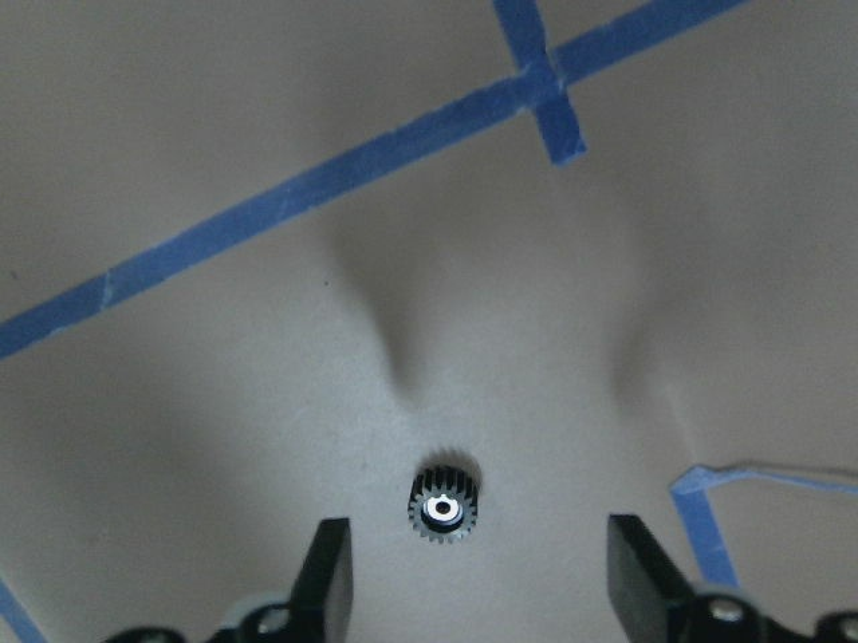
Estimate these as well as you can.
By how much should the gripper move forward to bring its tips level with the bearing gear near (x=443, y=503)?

Approx. 3.5 centimeters

